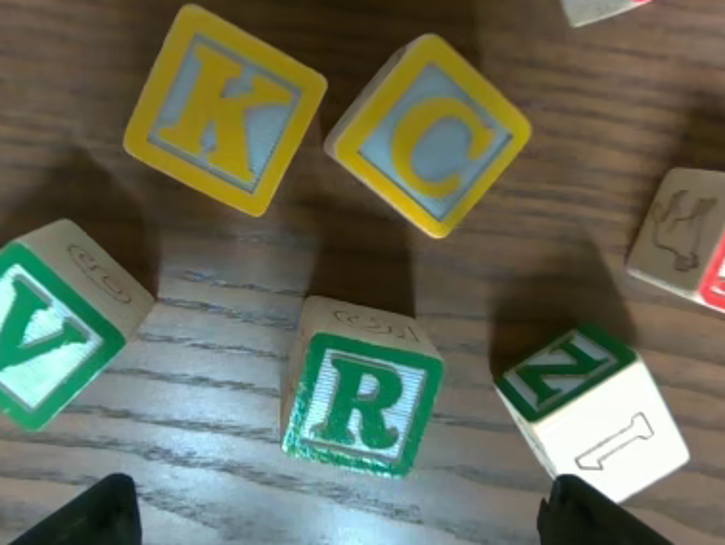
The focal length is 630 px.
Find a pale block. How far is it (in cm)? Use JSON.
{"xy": [582, 394], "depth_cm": 13.9}
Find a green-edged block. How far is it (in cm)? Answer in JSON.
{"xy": [367, 386], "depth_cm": 13.4}
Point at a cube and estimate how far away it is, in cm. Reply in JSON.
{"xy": [31, 331], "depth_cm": 12.4}
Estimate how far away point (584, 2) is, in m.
0.14
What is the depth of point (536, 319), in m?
0.17
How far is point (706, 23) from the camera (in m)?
0.15
